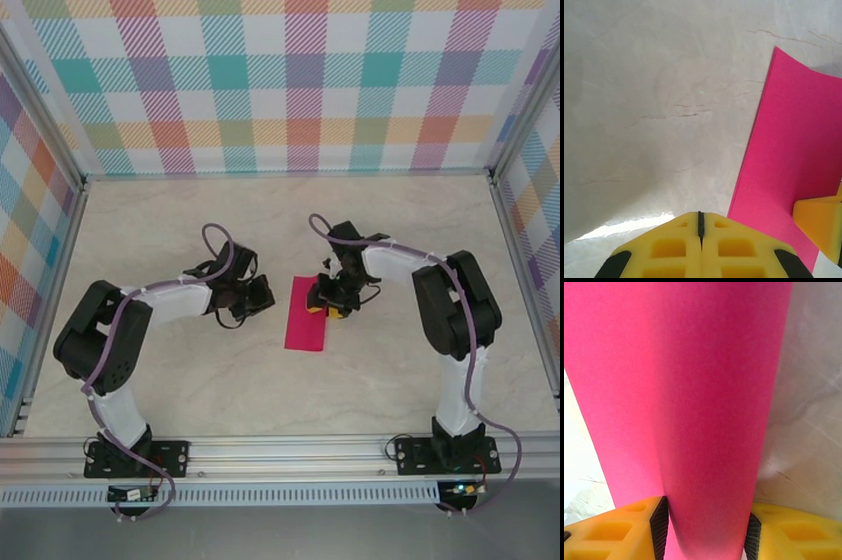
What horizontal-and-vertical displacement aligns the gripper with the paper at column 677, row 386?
left by 0.008 metres / up by 0.056 metres
